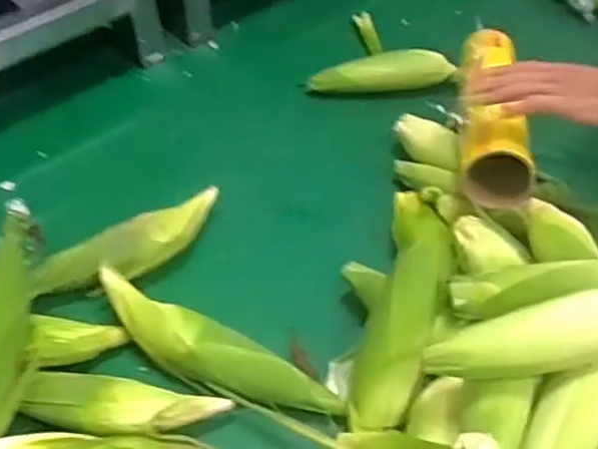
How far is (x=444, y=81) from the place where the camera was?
1.062 m

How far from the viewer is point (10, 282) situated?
2.309ft

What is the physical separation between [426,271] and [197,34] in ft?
2.353

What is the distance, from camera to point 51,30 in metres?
1.046

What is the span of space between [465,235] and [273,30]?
661 millimetres

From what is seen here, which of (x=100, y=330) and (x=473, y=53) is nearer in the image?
(x=100, y=330)

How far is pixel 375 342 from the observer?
71.4cm

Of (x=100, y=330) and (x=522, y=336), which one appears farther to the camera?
(x=100, y=330)

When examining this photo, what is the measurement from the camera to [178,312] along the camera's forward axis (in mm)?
746

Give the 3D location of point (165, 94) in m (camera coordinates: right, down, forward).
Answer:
(-0.232, -0.225, 1.128)

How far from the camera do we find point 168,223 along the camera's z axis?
866mm

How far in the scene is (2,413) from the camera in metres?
0.684

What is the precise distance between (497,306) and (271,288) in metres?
0.300

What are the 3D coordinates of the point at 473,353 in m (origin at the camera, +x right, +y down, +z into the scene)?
(0.167, 0.123, 0.624)

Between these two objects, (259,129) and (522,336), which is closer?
(522,336)

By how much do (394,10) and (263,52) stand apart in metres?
0.288

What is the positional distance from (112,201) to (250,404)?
478 millimetres

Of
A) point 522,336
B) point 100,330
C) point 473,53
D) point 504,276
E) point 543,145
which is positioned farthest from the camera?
point 543,145

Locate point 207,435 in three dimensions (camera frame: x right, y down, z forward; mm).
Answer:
(-103, 239, 735)

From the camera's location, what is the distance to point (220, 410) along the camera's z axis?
2.360 feet

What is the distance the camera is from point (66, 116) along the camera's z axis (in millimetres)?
1052

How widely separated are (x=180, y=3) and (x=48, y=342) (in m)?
0.682

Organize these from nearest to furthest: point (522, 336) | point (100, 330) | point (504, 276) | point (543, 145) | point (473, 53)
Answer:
point (522, 336)
point (504, 276)
point (100, 330)
point (473, 53)
point (543, 145)
